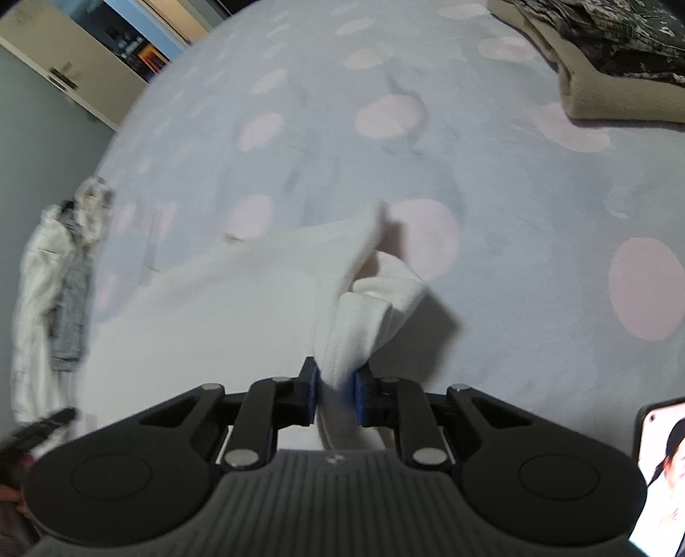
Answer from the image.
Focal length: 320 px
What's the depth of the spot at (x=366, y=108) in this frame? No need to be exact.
31 centimetres
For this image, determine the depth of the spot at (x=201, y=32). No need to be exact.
243 centimetres
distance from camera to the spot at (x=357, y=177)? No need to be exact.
27 centimetres
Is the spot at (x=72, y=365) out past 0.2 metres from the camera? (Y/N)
Y
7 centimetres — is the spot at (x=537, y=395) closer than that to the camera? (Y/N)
N
